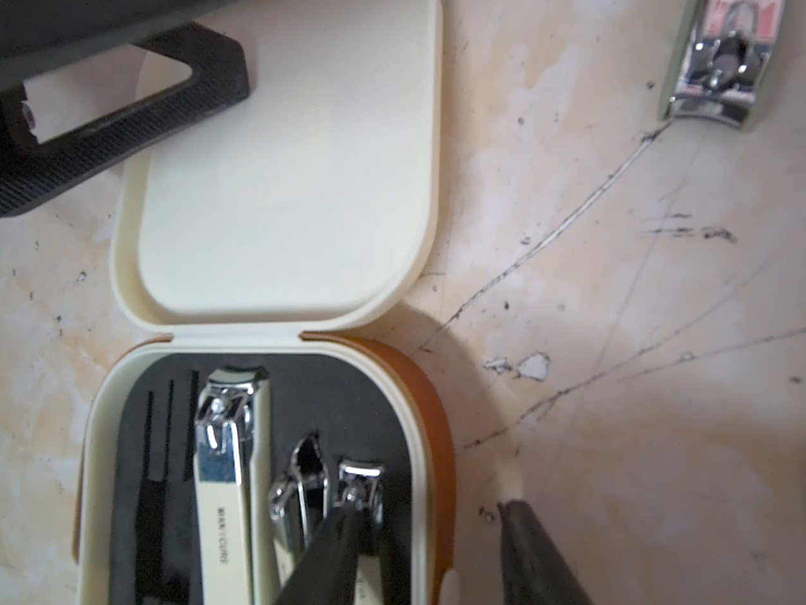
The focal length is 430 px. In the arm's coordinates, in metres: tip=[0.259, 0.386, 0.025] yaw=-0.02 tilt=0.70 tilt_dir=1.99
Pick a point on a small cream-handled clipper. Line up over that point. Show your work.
Small cream-handled clipper: pixel (365, 484)
Going straight down, the gripper lands at: (424, 542)
Error right in the picture ≈ -0.014 m
Error up in the picture ≈ 0.011 m
Picture right, in the arm's axes = (cos(yaw), sin(yaw)) = (cos(-0.02), sin(-0.02)) = (1.000, -0.020)
Picture up, in the arm's axes = (-sin(yaw), cos(yaw)) = (0.020, 1.000)
Move = error right × picture right + error up × picture up = -0.014 × (1.000, -0.020) + 0.011 × (0.020, 1.000) = (-0.014, 0.011) m
New position = tip + move = (0.259, 0.386) + (-0.014, 0.011) = (0.245, 0.397) m
Length of the move = √((-0.014)² + 0.011²) = 0.018 m
Lined up before moving (within 0.02 m)? 0.018 < 0.02, so yes
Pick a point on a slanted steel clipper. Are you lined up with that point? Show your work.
Slanted steel clipper: pixel (295, 497)
Going straight down, the gripper lands at: (424, 542)
Error right in the picture ≈ -0.032 m
Error up in the picture ≈ 0.006 m
Picture right, in the arm's axes = (cos(yaw), sin(yaw)) = (cos(-0.02), sin(-0.02)) = (1.000, -0.020)
Picture up, in the arm's axes = (-sin(yaw), cos(yaw)) = (0.020, 1.000)
Move = error right × picture right + error up × picture up = -0.032 × (1.000, -0.020) + 0.006 × (0.020, 1.000) = (-0.032, 0.007) m
New position = tip + move = (0.259, 0.386) + (-0.032, 0.007) = (0.227, 0.393) m
Length of the move = √((-0.032)² + 0.007²) = 0.033 m
Lined up (within 0.02 m)? 0.033 ≥ 0.02, so no
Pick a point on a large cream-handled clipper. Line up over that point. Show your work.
Large cream-handled clipper: pixel (227, 503)
Going straight down, the gripper lands at: (424, 542)
Error right in the picture ≈ -0.051 m
Error up in the picture ≈ 0.004 m
Picture right, in the arm's axes = (cos(yaw), sin(yaw)) = (cos(-0.02), sin(-0.02)) = (1.000, -0.020)
Picture up, in the arm's axes = (-sin(yaw), cos(yaw)) = (0.020, 1.000)
Move = error right × picture right + error up × picture up = -0.051 × (1.000, -0.020) + 0.004 × (0.020, 1.000) = (-0.051, 0.005) m
New position = tip + move = (0.259, 0.386) + (-0.051, 0.005) = (0.208, 0.391) m
Length of the move = √((-0.051)² + 0.005²) = 0.051 m
Lined up before moving (within 0.02 m)? 0.051 ≥ 0.02, so no
